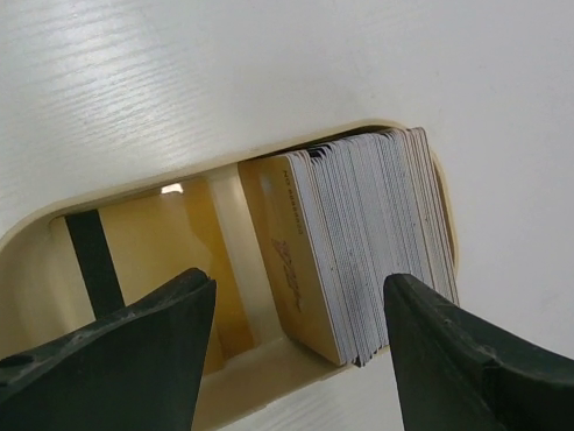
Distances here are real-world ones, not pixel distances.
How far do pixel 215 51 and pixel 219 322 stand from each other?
4.81 inches

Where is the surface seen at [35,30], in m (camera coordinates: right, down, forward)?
(-0.097, -0.071, 0.184)

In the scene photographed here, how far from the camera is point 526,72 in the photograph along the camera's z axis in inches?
10.39

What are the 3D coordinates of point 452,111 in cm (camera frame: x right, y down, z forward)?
(9.2, -5.7, 25.0)

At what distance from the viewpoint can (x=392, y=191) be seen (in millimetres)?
174

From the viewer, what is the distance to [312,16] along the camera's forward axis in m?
0.219

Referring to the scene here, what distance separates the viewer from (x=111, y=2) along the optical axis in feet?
0.627

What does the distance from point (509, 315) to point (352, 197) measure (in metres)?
0.182

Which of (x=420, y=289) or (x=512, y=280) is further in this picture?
(x=512, y=280)

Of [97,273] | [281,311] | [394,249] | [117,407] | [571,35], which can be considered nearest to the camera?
[117,407]

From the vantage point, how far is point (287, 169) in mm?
162

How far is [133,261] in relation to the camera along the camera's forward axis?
0.651ft

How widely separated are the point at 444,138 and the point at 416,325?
0.168m

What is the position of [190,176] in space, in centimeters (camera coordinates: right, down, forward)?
(-4.1, -1.7, 20.1)

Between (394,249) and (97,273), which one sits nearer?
(394,249)

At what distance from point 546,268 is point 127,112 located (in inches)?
10.44

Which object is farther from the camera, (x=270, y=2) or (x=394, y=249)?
(x=270, y=2)

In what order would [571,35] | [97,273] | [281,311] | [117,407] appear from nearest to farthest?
[117,407] → [97,273] → [281,311] → [571,35]

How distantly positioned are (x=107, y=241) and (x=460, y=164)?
18.8cm

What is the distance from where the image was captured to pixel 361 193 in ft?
0.555

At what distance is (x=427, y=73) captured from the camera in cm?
24.2

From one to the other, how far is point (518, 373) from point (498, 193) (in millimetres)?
232

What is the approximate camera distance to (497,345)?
81mm
